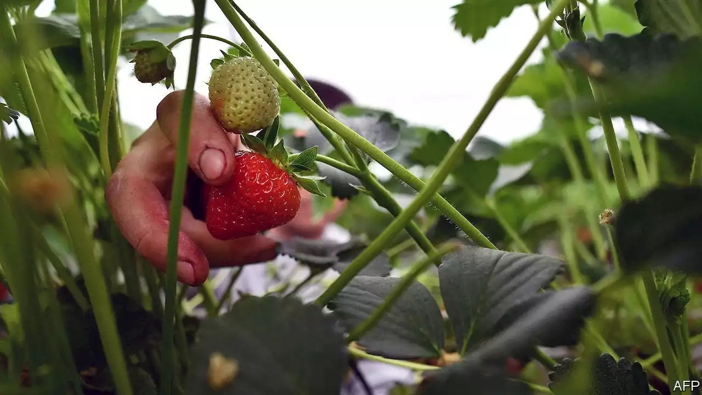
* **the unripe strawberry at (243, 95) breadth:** 2.7 centimeters
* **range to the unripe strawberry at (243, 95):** 30.0 centimeters
